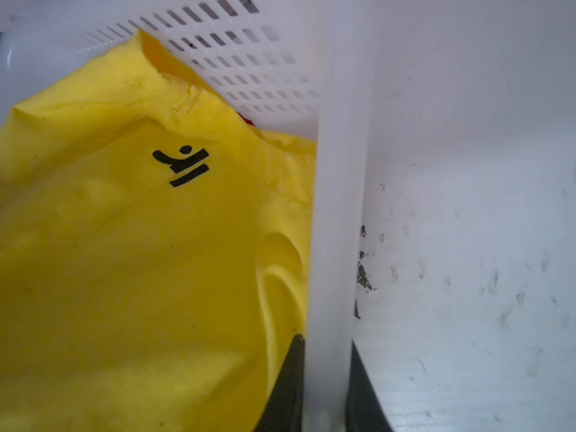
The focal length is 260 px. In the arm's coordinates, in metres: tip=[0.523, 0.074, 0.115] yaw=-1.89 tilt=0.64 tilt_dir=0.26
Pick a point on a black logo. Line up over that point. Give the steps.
Black logo: at (178, 164)
Spot straight below the gripper: (372, 282)
Offset right in the picture ≈ -0.159 m
Offset up in the picture ≈ 0.089 m
Picture right, in the arm's axes = (cos(yaw), sin(yaw)) = (cos(-1.89), sin(-1.89)) = (-0.314, -0.949)
Picture up, in the arm's axes = (-sin(yaw), cos(yaw)) = (0.949, -0.314)
Move = offset right × picture right + offset up × picture up = -0.159 × (-0.314, -0.949) + 0.089 × (0.949, -0.314) = (0.134, 0.123) m
Goal = tip + move = (0.523, 0.074) + (0.134, 0.123) = (0.657, 0.197) m
Length of the move = √(0.134² + 0.123²) = 0.182 m
Lined up to begin with (within 0.02 m)? 0.182 ≥ 0.02, so no
